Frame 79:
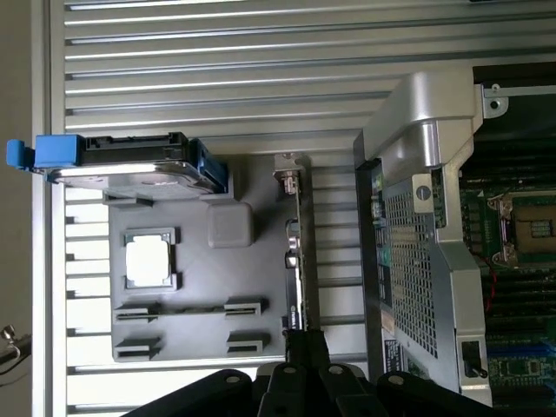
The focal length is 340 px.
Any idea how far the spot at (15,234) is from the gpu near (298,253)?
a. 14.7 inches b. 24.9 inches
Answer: a
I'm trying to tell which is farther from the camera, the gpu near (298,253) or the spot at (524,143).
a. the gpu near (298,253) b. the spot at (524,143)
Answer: b
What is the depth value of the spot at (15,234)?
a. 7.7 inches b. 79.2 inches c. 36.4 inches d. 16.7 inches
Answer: d
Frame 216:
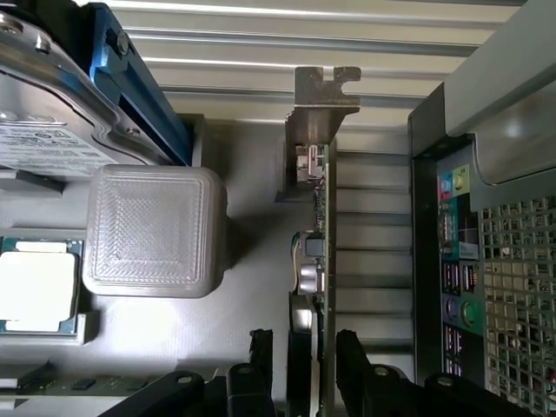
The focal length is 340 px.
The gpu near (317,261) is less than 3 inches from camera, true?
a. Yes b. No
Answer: b
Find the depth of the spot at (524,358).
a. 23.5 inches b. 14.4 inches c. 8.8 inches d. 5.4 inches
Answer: d
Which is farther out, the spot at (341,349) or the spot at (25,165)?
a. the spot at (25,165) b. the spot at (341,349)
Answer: a
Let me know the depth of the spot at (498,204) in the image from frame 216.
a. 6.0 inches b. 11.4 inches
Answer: a
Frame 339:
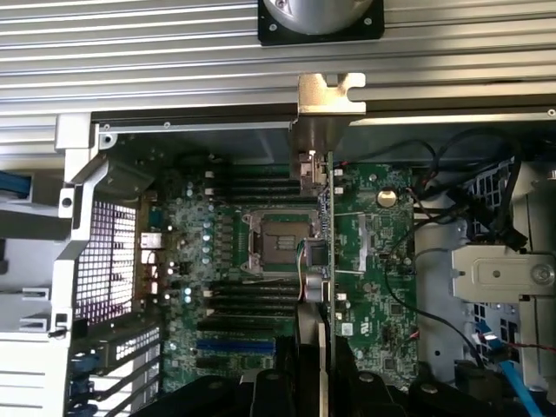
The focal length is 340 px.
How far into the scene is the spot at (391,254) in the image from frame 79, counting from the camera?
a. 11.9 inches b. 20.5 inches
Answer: a
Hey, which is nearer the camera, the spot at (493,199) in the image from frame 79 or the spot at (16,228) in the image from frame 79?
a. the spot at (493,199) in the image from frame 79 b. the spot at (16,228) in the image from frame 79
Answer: a
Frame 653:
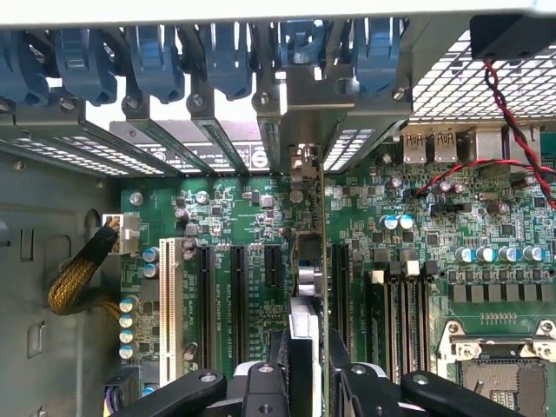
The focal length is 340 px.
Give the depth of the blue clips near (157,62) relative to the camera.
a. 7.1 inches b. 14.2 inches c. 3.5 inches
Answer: c
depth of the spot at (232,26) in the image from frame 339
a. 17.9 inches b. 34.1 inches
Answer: a
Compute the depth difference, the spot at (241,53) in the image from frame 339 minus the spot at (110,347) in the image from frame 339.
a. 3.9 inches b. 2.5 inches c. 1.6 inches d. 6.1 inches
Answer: d
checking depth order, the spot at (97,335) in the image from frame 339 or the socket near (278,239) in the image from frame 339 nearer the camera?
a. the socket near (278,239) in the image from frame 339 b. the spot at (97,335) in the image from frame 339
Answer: b
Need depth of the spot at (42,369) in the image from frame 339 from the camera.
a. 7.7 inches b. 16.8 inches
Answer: b
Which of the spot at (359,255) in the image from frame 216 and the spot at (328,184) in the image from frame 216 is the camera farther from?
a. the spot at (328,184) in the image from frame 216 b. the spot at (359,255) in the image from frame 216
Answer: b
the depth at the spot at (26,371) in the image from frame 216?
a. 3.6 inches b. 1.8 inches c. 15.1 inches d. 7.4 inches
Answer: d
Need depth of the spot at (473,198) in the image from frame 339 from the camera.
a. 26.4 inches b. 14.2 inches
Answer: b
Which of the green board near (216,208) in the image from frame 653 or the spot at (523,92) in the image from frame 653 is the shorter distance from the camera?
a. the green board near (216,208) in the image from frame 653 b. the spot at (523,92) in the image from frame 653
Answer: b
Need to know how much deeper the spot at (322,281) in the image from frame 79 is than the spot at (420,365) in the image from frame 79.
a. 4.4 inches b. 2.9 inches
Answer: a
